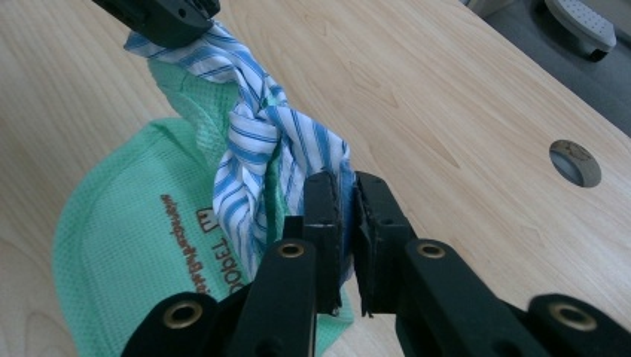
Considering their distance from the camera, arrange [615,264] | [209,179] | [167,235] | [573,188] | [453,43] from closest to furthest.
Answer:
[167,235] < [209,179] < [615,264] < [573,188] < [453,43]

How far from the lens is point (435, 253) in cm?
7.0

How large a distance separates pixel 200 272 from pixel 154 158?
0.083 meters

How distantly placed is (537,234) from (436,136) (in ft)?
0.347

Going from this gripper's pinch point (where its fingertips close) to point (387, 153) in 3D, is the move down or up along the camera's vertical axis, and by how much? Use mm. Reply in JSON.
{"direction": "up", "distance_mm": 25}

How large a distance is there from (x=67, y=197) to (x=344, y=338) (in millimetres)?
186

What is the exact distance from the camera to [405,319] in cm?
7.2

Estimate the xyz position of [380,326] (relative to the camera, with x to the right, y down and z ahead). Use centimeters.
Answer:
(3.9, 8.8, 19.2)

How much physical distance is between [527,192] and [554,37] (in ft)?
4.928

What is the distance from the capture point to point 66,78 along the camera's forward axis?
0.233 meters

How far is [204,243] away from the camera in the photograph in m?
0.192

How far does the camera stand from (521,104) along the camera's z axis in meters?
0.308

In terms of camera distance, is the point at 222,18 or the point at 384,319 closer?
the point at 384,319

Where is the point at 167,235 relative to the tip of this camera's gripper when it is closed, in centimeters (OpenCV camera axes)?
(-9.6, 2.8, 7.8)

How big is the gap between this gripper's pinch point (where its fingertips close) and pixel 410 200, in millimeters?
138

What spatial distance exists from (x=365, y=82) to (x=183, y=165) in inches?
6.59

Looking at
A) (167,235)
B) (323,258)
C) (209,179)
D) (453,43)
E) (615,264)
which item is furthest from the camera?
(453,43)

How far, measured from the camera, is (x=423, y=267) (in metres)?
0.064

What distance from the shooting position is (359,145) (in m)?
0.252

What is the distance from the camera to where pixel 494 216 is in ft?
0.795

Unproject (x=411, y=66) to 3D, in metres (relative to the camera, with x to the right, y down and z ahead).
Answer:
(0.092, -0.106, 0.306)

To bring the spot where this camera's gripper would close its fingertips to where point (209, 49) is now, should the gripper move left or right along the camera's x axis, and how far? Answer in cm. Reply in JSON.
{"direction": "left", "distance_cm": 4.4}

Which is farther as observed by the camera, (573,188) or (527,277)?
(573,188)

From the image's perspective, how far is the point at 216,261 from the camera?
188 mm

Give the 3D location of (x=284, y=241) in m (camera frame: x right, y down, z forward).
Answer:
(-0.006, 0.014, 0.070)

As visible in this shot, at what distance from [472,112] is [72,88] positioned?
1.056 ft

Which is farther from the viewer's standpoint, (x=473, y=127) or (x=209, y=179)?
(x=473, y=127)
